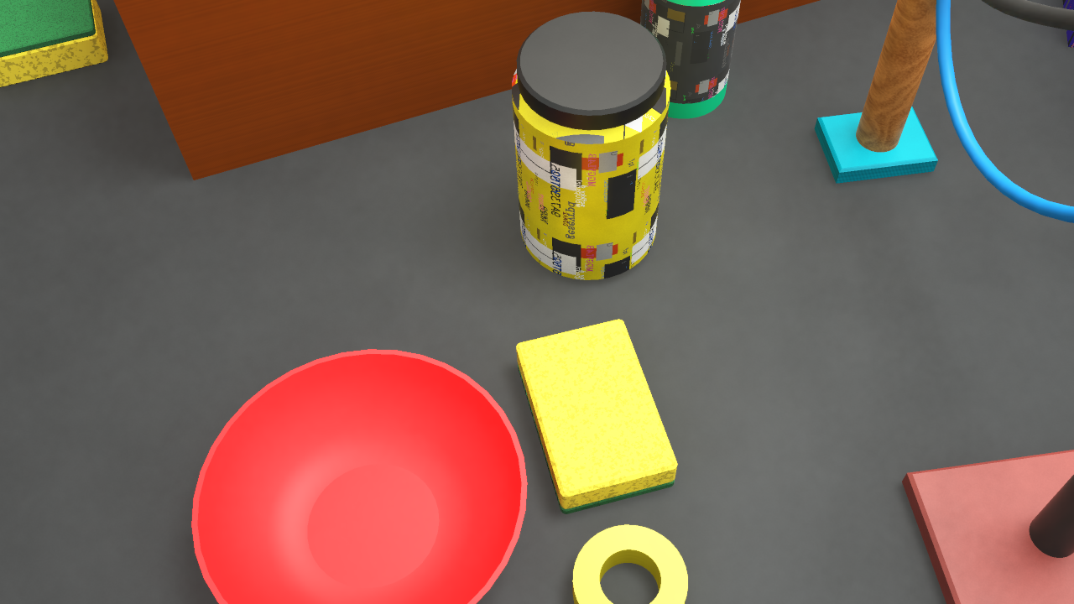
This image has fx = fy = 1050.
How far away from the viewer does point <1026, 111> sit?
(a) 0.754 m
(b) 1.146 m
(a)
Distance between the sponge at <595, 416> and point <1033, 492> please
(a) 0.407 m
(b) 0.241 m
(b)
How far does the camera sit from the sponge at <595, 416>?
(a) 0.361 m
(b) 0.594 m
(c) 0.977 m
(b)
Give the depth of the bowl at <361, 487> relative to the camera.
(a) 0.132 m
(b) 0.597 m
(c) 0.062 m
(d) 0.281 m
(b)
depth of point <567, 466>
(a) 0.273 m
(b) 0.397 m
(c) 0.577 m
(c)
